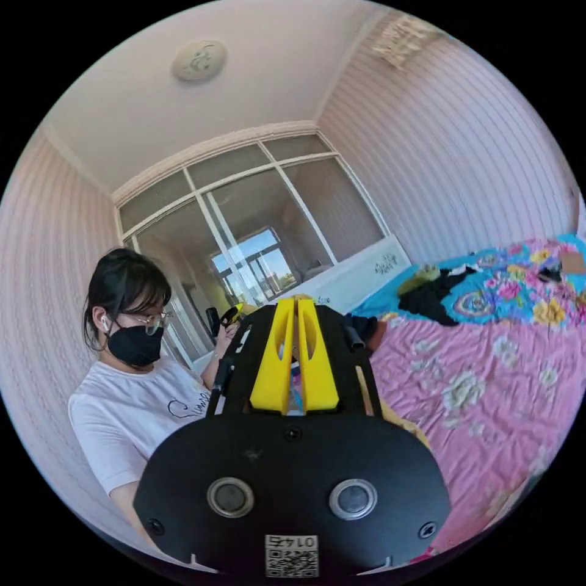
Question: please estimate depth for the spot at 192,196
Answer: 139 cm

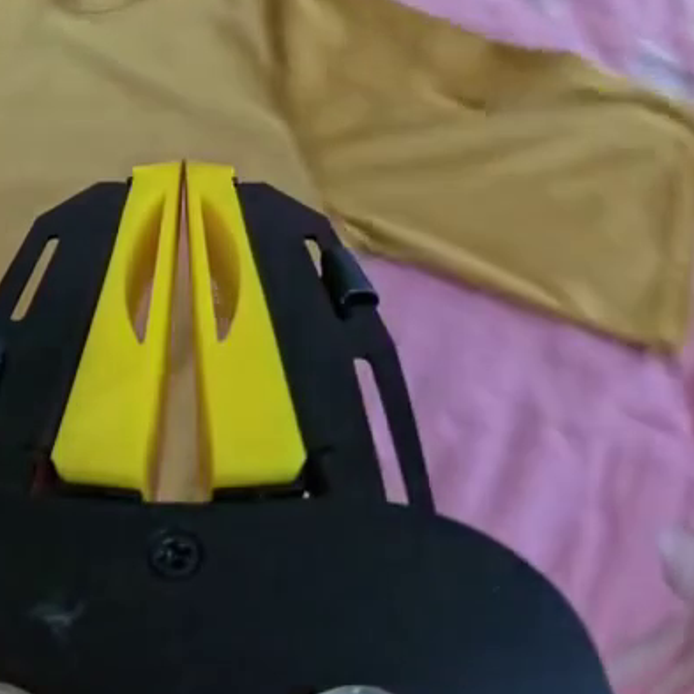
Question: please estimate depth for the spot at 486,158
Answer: 25 cm

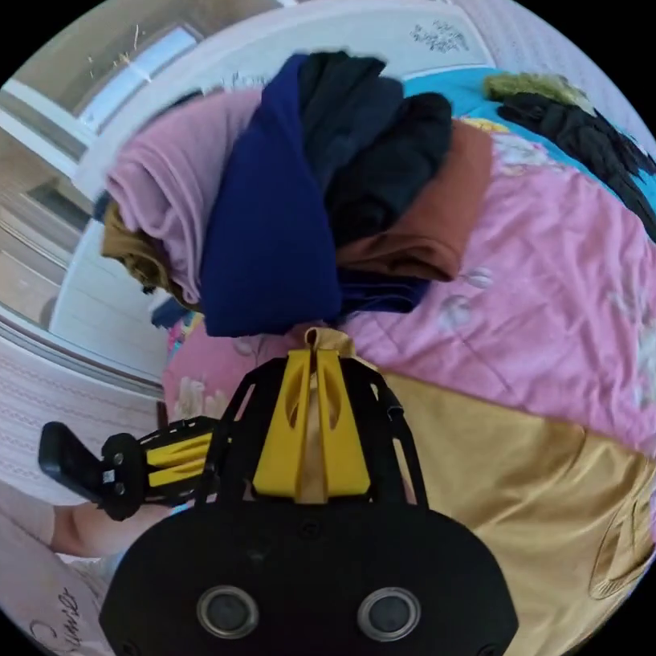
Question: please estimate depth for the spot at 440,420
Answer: 13 cm

